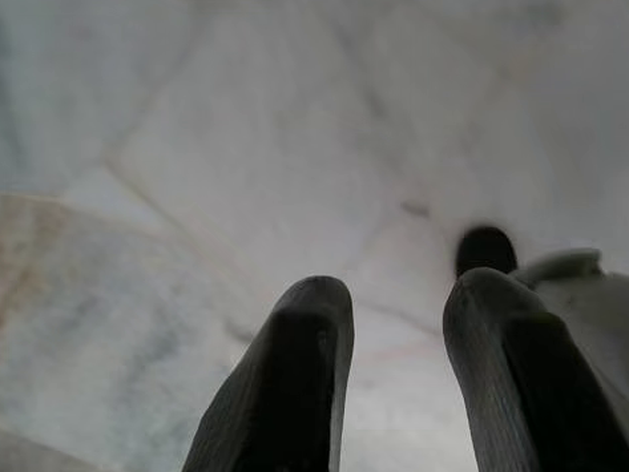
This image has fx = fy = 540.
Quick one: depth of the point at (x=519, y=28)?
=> Approximately 583 millimeters.
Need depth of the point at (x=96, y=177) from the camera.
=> Approximately 689 millimeters.
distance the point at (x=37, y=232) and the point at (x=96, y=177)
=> Approximately 107 millimeters.
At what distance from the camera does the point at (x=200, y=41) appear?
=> Approximately 650 millimeters.
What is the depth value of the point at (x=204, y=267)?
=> Approximately 671 millimeters.
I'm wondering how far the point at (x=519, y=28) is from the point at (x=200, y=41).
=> Approximately 361 millimeters.
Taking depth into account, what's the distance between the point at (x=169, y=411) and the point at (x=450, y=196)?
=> Approximately 437 millimeters.
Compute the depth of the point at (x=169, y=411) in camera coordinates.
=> Approximately 693 millimeters.
